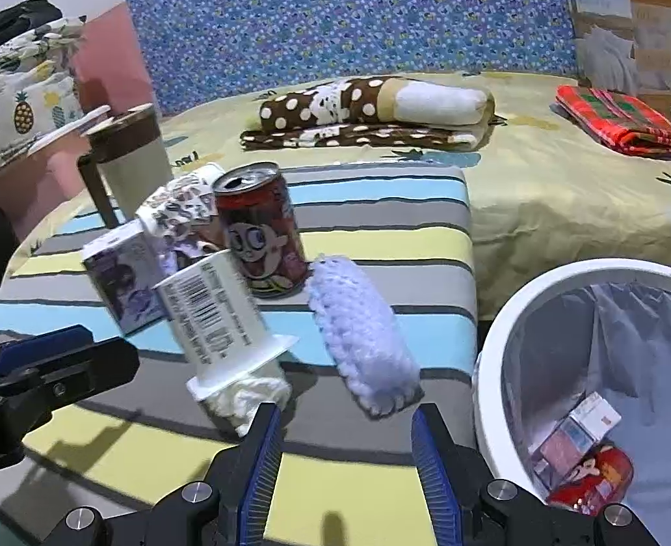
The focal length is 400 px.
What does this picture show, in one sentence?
It shows a gripper facing a cluttered striped surface beside a lined bin, with a bed in the background.
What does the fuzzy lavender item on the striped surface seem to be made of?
Knitted or crocheted yarn
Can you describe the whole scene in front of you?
I see a striped cloth surface holding a drink can, a small box, an upturned white container, crumpled paper and a fuzzy lavender item, with black gripper jaws at the bottom of the view. To the right is a lined round bin with a can and a small box inside. Behind the surface is a bed with a folded polka-dot blanket and a red plaid cloth on it.
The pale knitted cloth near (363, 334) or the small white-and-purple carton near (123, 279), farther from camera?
The small white-and-purple carton.
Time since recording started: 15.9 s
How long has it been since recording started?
It has been 15.9 seconds since recording started.
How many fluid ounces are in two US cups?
16 fluid ounces
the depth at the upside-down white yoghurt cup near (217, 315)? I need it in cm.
Approximately 18.8 cm.
